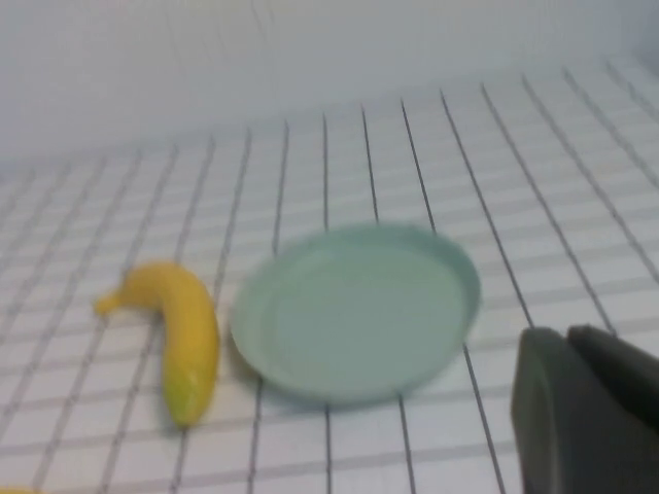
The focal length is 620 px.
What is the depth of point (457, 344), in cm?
40.1
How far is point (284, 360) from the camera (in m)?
0.424
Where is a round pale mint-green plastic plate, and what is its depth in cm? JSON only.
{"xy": [362, 311], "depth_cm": 44.5}
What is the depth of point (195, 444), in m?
0.389
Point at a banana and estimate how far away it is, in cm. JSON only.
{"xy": [163, 287], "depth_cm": 46.2}
